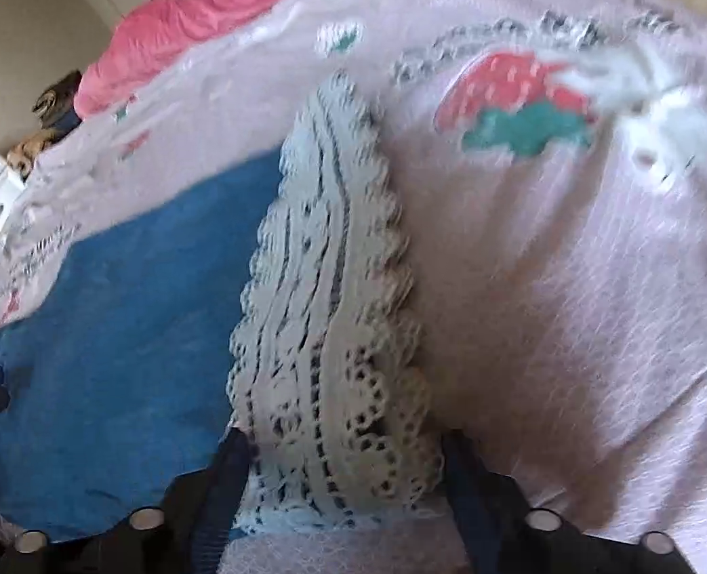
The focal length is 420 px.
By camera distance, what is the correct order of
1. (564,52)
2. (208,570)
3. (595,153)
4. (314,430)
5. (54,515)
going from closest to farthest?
(208,570) → (314,430) → (595,153) → (54,515) → (564,52)

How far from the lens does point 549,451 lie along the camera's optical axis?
97mm

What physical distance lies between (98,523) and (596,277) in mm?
228

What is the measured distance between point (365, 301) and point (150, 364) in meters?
0.120

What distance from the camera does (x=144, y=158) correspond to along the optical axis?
0.413 meters

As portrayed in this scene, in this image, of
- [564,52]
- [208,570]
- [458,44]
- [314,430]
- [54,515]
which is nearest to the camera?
[208,570]

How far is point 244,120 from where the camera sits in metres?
0.336

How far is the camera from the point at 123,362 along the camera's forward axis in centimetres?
19.1

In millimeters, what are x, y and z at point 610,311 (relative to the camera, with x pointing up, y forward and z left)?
(-5, 106, -76)

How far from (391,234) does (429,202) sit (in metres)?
0.026

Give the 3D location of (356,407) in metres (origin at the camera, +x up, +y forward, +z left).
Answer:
(-0.031, 0.103, -0.001)

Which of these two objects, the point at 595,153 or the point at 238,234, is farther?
the point at 238,234

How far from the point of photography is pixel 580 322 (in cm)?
10.8

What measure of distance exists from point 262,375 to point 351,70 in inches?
10.64

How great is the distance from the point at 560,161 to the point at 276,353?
12.3 cm

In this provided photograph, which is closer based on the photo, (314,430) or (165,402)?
(314,430)

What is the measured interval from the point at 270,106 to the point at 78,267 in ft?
0.681

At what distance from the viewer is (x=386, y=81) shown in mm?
256

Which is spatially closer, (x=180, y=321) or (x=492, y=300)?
(x=492, y=300)

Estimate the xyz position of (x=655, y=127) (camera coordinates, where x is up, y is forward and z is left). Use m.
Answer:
(0.071, 0.130, -0.125)

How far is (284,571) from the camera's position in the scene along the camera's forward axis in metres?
0.118

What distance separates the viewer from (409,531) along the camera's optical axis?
10.9cm

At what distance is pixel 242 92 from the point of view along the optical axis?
1.267ft
